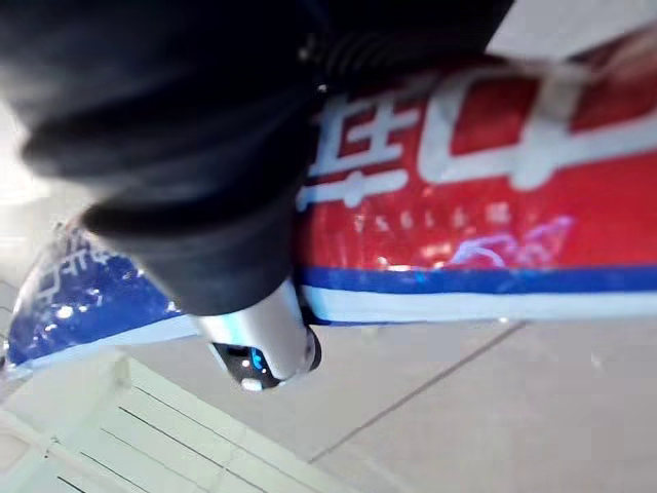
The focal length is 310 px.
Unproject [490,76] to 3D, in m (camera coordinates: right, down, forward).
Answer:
(0.033, -0.035, 0.060)

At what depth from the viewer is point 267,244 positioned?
69 millimetres

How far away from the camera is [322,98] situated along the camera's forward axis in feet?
0.238

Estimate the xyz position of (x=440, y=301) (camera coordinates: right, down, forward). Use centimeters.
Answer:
(2.6, 0.9, 6.7)

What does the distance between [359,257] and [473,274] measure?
24 mm

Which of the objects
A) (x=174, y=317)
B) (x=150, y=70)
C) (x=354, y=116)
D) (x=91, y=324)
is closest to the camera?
(x=150, y=70)

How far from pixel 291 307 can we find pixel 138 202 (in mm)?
44

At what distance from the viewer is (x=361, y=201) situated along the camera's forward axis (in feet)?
0.227

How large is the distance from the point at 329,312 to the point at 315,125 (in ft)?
0.157

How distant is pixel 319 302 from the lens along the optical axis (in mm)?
83

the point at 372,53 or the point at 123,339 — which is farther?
the point at 123,339

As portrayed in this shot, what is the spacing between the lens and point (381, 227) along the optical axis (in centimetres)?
6.8

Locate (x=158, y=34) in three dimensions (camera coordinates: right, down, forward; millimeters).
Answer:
(-24, -33, 46)

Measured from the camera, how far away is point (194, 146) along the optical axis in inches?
2.11

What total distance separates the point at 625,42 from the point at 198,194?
82 millimetres

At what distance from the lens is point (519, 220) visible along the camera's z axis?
0.057 metres

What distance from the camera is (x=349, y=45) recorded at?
71 millimetres

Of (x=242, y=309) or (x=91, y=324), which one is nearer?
(x=242, y=309)

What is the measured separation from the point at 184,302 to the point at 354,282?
4.4 centimetres

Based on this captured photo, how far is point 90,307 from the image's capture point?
0.403ft

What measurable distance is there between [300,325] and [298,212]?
36 millimetres

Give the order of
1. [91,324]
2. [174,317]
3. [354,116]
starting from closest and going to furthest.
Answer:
[354,116] < [174,317] < [91,324]
